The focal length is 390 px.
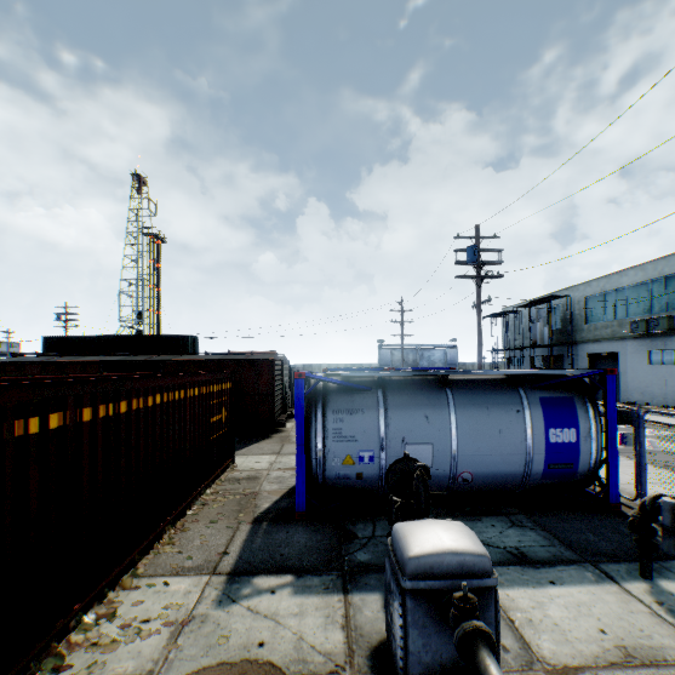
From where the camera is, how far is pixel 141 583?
5.52m

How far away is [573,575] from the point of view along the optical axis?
5.53 m

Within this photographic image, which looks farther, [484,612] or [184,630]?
[184,630]

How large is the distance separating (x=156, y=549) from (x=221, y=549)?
3.60 ft

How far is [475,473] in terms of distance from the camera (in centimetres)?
816

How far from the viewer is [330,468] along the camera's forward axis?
26.3 ft

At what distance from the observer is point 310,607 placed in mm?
4873

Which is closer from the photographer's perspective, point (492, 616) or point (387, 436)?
point (492, 616)

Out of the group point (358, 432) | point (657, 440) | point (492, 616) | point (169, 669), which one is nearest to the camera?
point (492, 616)

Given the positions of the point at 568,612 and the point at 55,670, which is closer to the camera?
the point at 55,670

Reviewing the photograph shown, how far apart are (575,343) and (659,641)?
35.1m

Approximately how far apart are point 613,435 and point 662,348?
2322cm

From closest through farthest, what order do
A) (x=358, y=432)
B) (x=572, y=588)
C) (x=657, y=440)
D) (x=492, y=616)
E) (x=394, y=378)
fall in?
1. (x=492, y=616)
2. (x=572, y=588)
3. (x=358, y=432)
4. (x=394, y=378)
5. (x=657, y=440)

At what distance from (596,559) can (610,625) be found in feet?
5.91

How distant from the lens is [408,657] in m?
3.49

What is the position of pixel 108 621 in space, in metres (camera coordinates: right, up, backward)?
(-2.85, -3.56, -4.69)

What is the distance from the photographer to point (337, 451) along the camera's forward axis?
8.00 m

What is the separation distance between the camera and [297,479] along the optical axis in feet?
25.9

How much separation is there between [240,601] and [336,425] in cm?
368

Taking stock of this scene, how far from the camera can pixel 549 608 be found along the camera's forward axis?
4.76m

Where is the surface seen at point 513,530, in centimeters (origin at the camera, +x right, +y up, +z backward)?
(332, -367, -710)

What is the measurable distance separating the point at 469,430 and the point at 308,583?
14.7 ft

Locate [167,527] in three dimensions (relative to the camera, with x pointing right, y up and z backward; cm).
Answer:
(-320, -363, -718)
